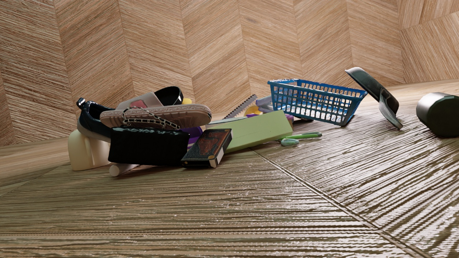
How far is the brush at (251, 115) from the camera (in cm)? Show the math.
Opposite edges: (245, 115), (293, 127)
Physical span parallel to the image plane ≈ 15.5 cm
Apparent span = √((293 − 245)² + (127 − 115)²) = 49 px
Focal length ≈ 330 px
Depth = focal length × physical span / apparent span = 330 × 15.5 / 49 = 104.4 cm
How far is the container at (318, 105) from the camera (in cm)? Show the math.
Opposite edges: (267, 82), (363, 98)
Physical span parallel to the image plane ≈ 30.4 cm
Apparent span = √((363 − 267)² + (98 − 82)²) = 97 px
Depth = focal length × physical span / apparent span = 330 × 30.4 / 97 = 103.4 cm
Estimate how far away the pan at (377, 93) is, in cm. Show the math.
Opposite edges: (352, 67), (402, 126)
Physical span parallel to the image plane ≈ 19.8 cm
Apparent span = √((402 − 352)² + (126 − 67)²) = 77 px
Depth = focal length × physical span / apparent span = 330 × 19.8 / 77 = 84.9 cm
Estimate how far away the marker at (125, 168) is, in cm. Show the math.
Opposite edges: (112, 176), (138, 164)
Physical span parallel to the image plane ≈ 6.2 cm
Apparent span = √((138 − 112)² + (176 − 164)²) = 29 px
Depth = focal length × physical span / apparent span = 330 × 6.2 / 29 = 70.6 cm
